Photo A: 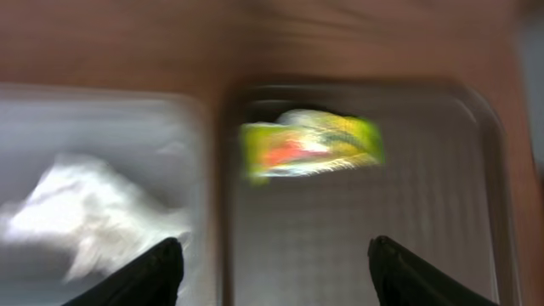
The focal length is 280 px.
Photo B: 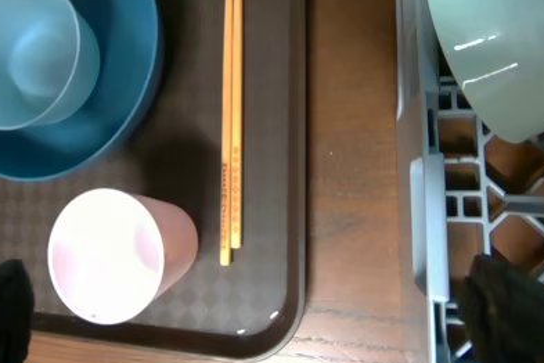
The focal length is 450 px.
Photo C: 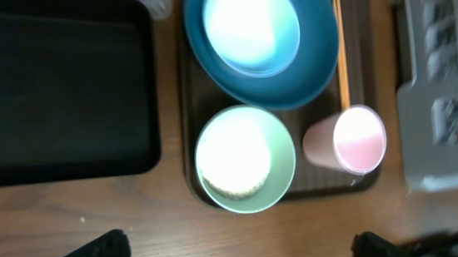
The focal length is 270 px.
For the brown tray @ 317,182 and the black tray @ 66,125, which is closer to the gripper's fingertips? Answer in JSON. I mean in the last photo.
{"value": "black tray"}
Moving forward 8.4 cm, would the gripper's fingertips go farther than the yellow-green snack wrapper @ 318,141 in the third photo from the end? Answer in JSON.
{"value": false}
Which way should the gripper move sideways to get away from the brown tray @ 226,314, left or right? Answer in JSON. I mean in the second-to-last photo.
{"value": "right"}
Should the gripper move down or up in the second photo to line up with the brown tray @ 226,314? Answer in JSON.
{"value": "down"}
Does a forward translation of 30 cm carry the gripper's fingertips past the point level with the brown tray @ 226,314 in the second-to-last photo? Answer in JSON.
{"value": true}
